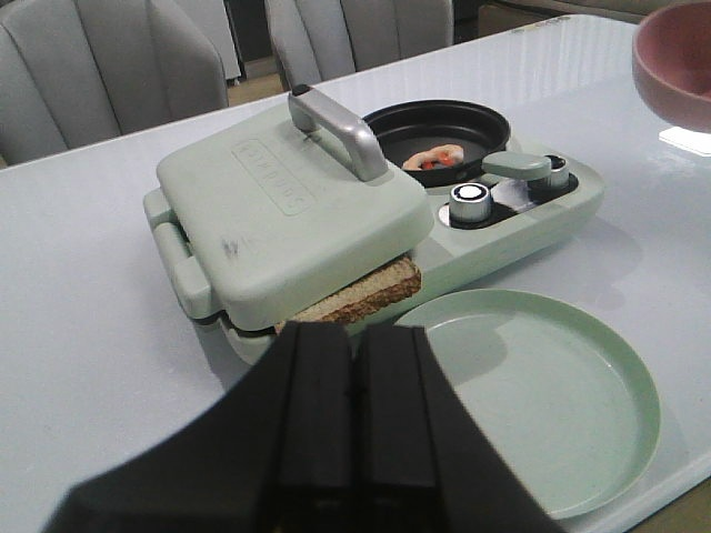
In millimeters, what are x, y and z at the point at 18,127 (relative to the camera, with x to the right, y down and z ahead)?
(-683, -232, 1110)

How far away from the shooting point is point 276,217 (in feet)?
1.32

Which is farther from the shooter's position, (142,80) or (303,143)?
(142,80)

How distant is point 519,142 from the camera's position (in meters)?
0.56

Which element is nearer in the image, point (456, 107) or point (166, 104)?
point (456, 107)

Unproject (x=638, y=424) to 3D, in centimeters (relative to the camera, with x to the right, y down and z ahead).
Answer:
(17.3, 11.2, 33.8)

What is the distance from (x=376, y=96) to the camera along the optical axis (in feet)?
2.86

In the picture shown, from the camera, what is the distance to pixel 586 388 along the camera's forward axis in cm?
36.8

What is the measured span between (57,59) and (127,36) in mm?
152

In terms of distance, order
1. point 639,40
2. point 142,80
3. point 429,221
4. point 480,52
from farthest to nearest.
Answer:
point 142,80 → point 480,52 → point 639,40 → point 429,221

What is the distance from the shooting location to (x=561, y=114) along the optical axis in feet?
2.42

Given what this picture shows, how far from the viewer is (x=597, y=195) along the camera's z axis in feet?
1.52

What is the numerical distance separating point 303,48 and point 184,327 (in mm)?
989

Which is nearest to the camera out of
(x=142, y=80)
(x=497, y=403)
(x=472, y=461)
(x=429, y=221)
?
(x=472, y=461)

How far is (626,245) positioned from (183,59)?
101.6 centimetres

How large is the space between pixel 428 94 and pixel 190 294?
0.59m

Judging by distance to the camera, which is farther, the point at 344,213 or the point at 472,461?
the point at 344,213

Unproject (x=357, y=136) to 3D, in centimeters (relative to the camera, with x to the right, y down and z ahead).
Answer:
(0.0, -7.7, 39.8)

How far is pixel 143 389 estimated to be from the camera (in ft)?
1.38

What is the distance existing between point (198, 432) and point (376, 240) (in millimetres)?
299

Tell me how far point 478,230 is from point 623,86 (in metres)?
0.50

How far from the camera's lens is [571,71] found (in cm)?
86.1

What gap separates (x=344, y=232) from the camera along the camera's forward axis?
37.0 cm
